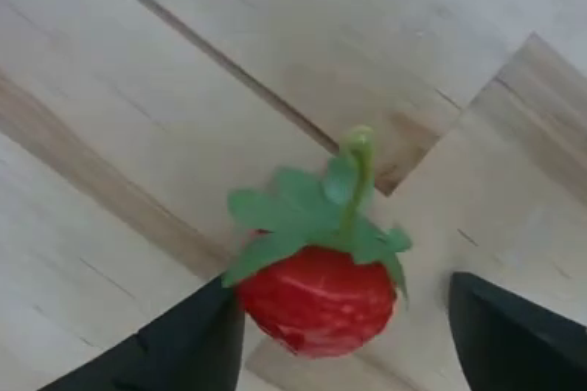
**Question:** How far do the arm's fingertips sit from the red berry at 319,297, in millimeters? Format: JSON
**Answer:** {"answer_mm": 17}

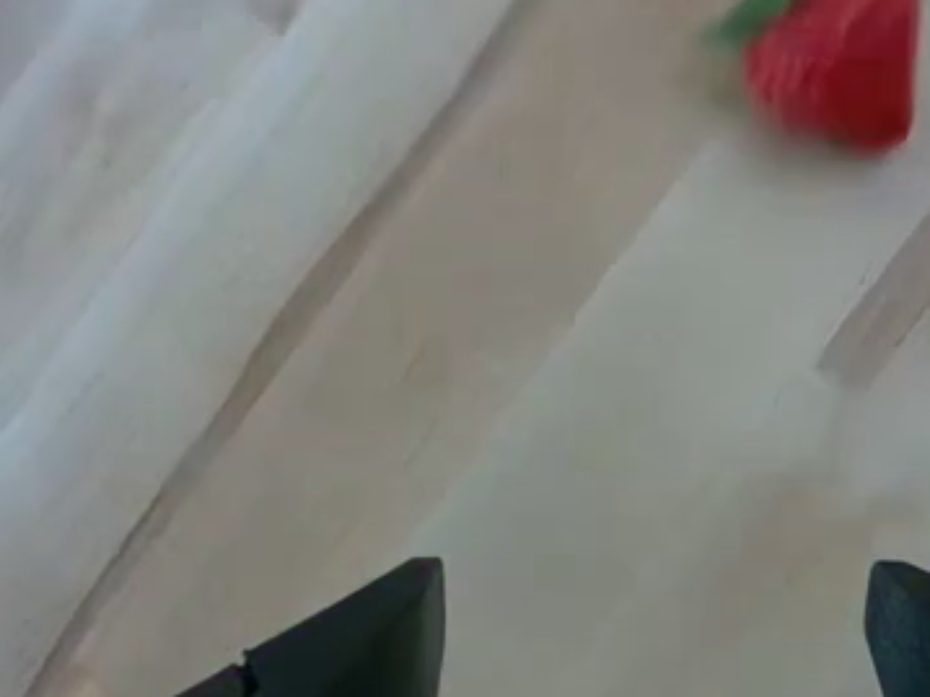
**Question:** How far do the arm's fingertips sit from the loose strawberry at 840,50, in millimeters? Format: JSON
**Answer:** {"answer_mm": 101}

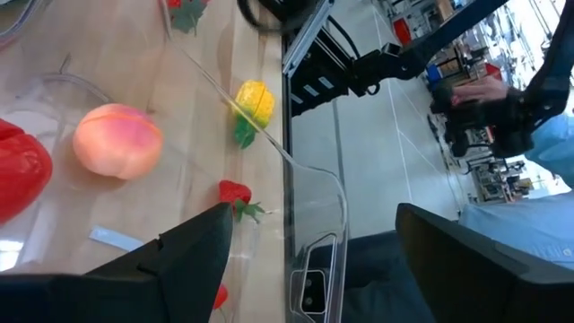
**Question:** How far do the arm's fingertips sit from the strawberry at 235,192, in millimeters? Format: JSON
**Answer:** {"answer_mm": 183}

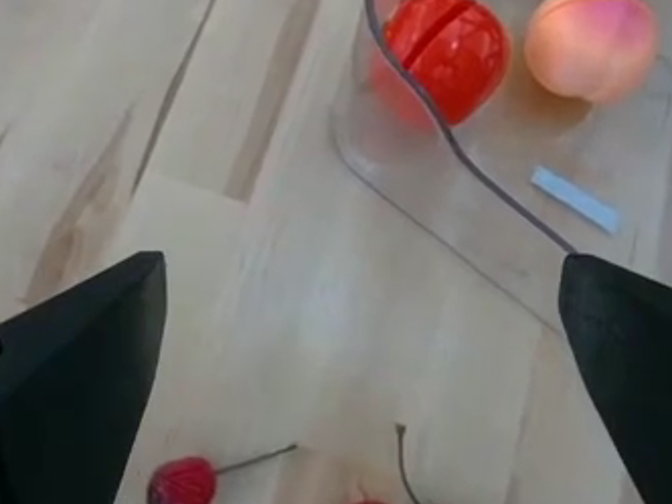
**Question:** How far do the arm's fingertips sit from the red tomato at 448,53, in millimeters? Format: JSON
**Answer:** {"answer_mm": 149}

